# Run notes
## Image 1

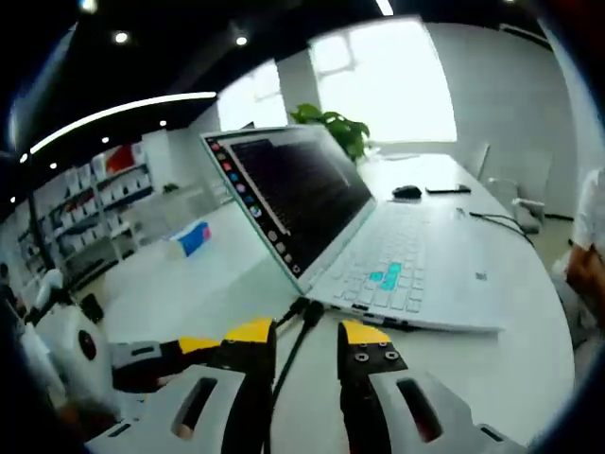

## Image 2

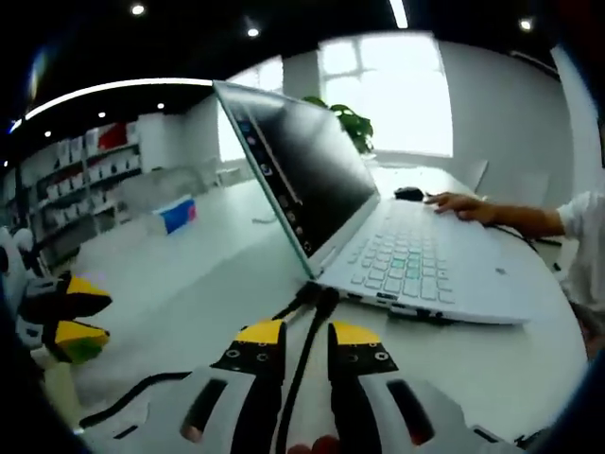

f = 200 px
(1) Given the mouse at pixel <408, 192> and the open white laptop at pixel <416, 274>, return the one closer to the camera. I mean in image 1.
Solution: open white laptop
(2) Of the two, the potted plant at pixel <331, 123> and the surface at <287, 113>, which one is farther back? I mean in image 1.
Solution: surface at <287, 113>
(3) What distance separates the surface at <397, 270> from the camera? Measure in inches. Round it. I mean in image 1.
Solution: 9
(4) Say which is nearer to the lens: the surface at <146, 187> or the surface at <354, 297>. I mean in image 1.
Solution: surface at <354, 297>
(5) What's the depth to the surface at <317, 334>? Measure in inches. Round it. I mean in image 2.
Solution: 6
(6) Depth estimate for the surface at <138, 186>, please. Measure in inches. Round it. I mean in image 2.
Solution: 24
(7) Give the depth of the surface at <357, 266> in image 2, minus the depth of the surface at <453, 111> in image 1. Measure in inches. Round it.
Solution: -55
